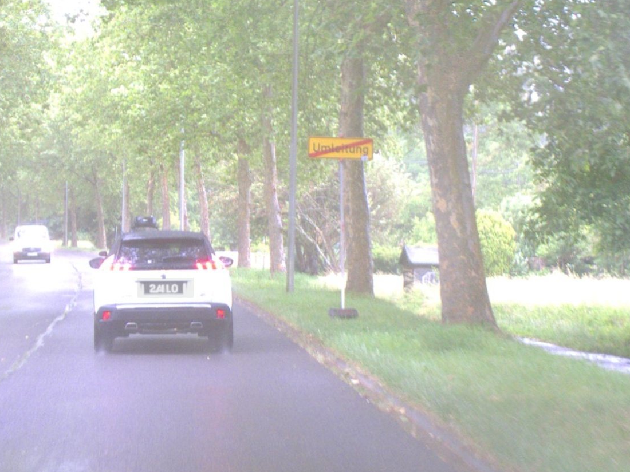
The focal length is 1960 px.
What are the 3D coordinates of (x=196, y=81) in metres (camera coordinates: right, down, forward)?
(-4.14, -5.35, 68.41)

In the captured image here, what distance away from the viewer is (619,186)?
1495 inches

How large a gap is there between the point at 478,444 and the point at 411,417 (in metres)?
2.91

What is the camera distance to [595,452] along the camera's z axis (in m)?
12.2

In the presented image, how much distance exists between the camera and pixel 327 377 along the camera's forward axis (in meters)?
20.1

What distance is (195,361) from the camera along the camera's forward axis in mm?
23060

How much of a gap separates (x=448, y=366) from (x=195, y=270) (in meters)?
5.56

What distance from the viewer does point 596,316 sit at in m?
54.2

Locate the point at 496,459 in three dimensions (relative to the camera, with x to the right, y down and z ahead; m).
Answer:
(1.19, 1.45, 12.90)

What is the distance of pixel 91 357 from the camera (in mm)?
23706

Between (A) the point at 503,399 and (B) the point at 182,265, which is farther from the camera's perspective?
(B) the point at 182,265

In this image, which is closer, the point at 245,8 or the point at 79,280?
the point at 79,280

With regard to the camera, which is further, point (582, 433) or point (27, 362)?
point (27, 362)

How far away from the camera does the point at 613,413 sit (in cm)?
1452

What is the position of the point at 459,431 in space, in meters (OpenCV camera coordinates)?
(1.08, 1.45, 14.66)

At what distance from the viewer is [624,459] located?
39.1 ft

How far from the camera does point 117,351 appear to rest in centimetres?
2369

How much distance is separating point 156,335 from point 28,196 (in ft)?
7.87

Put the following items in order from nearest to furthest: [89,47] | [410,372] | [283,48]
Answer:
[410,372] → [283,48] → [89,47]

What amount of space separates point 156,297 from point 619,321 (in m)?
30.6

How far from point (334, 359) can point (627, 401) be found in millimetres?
7867

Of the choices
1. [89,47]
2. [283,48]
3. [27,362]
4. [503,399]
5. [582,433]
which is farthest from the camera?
[89,47]

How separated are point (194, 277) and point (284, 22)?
29.3 m
